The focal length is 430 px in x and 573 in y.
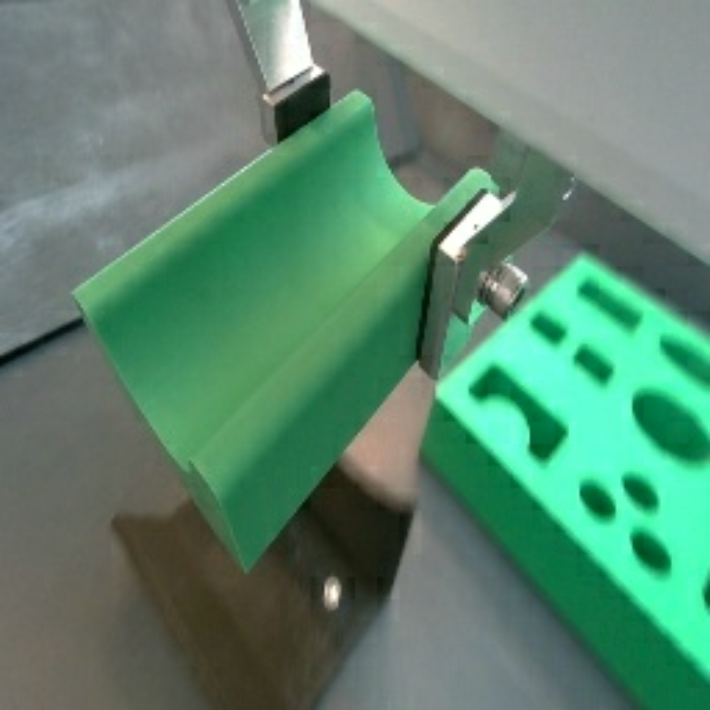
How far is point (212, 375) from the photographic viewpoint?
4.80 inches

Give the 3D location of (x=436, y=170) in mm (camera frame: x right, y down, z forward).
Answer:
(125, -193, 603)

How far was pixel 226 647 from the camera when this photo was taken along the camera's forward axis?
0.707 ft

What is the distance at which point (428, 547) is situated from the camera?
281mm

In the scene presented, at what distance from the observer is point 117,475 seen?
284 millimetres

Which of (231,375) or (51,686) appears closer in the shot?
(231,375)

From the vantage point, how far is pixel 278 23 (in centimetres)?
14.0

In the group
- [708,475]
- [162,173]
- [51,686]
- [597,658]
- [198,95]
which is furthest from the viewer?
[198,95]

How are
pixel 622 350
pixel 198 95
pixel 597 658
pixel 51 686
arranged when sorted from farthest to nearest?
pixel 198 95
pixel 622 350
pixel 597 658
pixel 51 686

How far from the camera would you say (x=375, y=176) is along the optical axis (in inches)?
6.30

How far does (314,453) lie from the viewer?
12.0 cm

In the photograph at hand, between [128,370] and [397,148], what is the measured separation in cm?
54.7

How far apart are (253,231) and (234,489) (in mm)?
63

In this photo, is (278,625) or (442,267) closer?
(442,267)

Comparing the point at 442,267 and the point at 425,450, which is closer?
the point at 442,267

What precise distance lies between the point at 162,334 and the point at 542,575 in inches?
9.87

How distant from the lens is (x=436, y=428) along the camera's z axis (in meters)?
0.301

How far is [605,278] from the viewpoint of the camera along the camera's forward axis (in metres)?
0.398

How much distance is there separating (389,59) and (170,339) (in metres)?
0.588

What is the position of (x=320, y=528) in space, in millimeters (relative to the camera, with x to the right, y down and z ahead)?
(-17, 82, 273)

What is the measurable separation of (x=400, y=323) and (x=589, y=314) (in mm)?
300

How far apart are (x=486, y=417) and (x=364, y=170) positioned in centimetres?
17.1

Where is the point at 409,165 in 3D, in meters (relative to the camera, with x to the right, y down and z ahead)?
(0.087, -0.199, 0.602)
